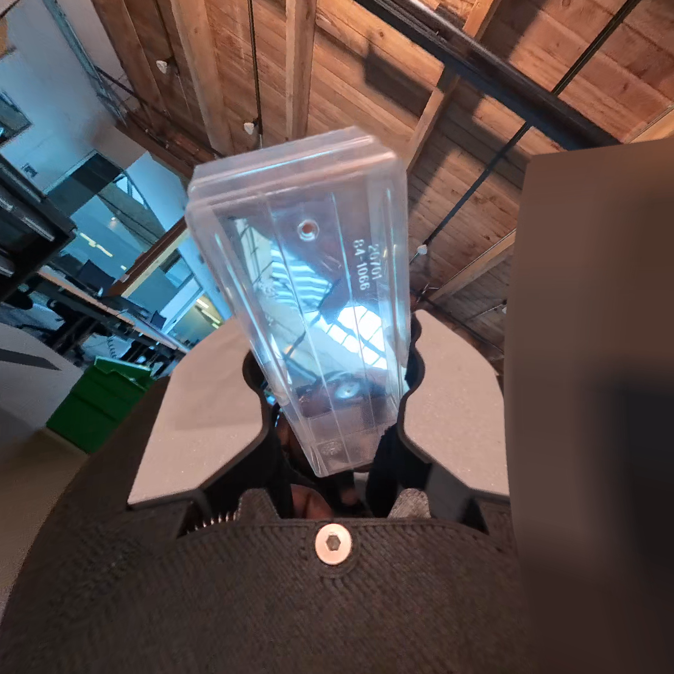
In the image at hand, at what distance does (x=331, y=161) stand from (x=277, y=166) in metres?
0.01

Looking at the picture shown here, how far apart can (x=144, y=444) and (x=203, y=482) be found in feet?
0.06

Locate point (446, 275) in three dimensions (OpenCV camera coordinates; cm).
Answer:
(145.3, -81.6, 400.8)

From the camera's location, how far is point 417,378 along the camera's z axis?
9.6 cm

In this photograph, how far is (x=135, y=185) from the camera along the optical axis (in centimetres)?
490.9

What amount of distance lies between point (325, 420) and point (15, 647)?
0.296 ft

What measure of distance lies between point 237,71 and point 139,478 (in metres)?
4.40

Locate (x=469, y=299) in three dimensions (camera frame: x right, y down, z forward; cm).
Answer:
(178.3, -50.8, 409.4)

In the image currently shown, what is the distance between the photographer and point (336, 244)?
0.08m

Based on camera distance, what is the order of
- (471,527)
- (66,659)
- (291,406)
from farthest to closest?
1. (291,406)
2. (471,527)
3. (66,659)

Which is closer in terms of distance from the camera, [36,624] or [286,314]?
[36,624]

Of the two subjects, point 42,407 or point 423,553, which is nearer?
point 423,553

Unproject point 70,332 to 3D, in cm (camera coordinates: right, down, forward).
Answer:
(-237.7, -4.4, 272.1)

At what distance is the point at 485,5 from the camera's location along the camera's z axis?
1613 millimetres

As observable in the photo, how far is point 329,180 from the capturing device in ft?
0.23

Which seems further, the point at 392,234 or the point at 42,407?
the point at 42,407

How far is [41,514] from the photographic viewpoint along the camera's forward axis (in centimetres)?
26.3

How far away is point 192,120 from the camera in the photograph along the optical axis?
4.41 metres

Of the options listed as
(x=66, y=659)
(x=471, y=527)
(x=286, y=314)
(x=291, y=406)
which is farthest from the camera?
(x=291, y=406)

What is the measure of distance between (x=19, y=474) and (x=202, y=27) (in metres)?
4.22

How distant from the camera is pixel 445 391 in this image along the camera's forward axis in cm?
8.4

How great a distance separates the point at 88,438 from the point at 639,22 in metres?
2.81

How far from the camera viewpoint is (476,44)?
163.3 cm
